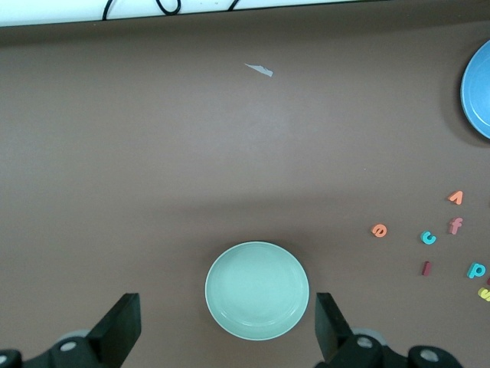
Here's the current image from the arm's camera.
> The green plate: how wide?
about 19.7 cm
